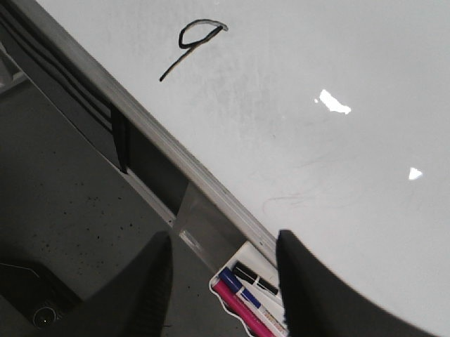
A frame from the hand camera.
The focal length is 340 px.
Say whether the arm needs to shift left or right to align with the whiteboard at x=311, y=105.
right
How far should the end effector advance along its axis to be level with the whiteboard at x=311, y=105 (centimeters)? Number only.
17.1
